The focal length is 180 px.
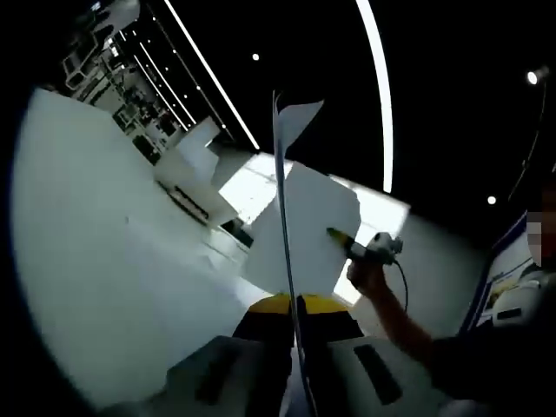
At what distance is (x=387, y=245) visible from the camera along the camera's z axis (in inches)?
15.16

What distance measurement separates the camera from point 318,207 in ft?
1.34

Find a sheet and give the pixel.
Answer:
(280, 175)

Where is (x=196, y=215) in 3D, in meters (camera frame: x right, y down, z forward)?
(-0.388, 0.027, 0.671)

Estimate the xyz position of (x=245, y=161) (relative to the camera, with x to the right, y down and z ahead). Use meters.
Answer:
(-1.341, -1.366, 4.977)

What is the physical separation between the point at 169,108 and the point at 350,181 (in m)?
6.67

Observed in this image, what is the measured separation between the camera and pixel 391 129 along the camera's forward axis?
168.3 centimetres

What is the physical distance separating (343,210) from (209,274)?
12.60 inches

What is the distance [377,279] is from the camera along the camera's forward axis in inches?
14.58

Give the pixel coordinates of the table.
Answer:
(77, 252)

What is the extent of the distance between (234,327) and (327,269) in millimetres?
247

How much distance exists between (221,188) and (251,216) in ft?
5.32

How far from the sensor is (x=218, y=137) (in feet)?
19.65

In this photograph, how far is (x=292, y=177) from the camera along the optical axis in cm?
40.7

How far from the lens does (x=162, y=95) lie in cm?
456.3

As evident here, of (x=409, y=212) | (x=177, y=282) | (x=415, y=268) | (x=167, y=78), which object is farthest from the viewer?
(x=167, y=78)

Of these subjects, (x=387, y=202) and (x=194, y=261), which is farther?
(x=387, y=202)

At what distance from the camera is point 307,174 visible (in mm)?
415

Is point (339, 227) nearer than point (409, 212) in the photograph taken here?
Yes
